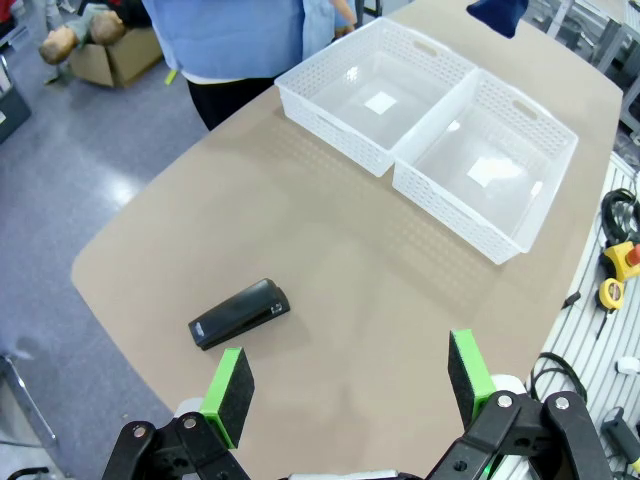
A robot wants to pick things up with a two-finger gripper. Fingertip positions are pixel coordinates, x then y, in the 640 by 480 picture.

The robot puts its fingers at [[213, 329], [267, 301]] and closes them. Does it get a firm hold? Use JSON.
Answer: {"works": false, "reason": "too_narrow"}

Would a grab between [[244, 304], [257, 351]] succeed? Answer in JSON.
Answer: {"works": false, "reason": "finger_hits_object"}

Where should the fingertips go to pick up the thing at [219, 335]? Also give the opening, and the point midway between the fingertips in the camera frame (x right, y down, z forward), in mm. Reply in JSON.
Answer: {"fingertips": [[231, 287], [248, 344]], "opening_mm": 72, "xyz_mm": [-94, 81, 413]}

